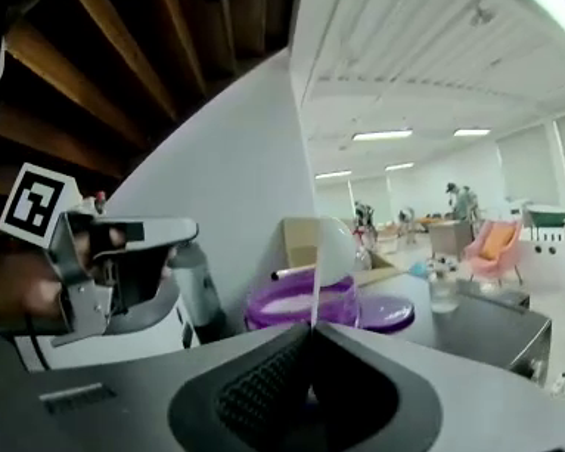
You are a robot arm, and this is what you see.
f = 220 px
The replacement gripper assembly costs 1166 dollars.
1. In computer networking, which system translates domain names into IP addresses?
The Domain Name System (DNS)
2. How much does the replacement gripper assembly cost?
The replacement gripper assembly costs 1166 dollars.
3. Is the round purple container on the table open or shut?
Open
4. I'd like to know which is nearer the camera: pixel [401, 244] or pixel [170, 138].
Pixel [170, 138].
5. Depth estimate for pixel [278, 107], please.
5.3 feet.
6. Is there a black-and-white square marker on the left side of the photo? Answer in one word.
Yes
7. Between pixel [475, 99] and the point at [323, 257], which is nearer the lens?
The point at [323, 257].
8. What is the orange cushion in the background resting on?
A pink chair
